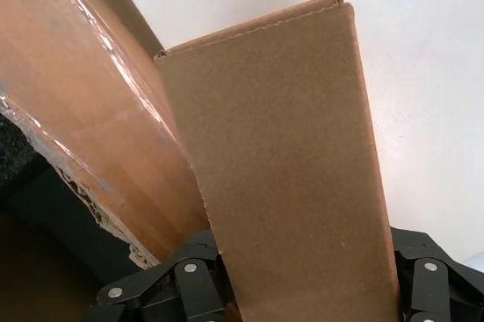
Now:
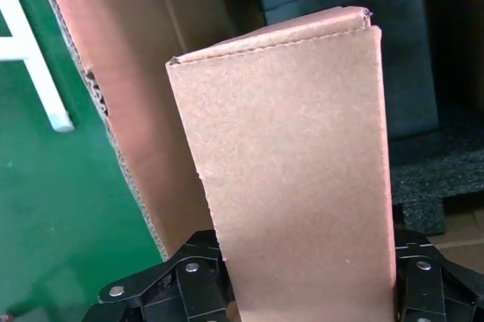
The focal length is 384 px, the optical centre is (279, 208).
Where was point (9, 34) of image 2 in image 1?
out of view
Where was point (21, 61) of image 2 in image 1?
out of view
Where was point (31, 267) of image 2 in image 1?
out of view
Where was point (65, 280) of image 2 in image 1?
out of view
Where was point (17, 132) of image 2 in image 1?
out of view
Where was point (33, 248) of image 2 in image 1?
out of view
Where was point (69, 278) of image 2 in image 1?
out of view
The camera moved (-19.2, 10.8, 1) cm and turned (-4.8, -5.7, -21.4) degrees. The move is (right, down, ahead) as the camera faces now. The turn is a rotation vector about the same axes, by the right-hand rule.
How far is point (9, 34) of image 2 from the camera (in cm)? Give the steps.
In image 1: out of view, so can't triangulate
Depth by eye ≈ 108.7 cm
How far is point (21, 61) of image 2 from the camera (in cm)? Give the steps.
In image 1: out of view, so can't triangulate
Depth by eye ≈ 115.1 cm
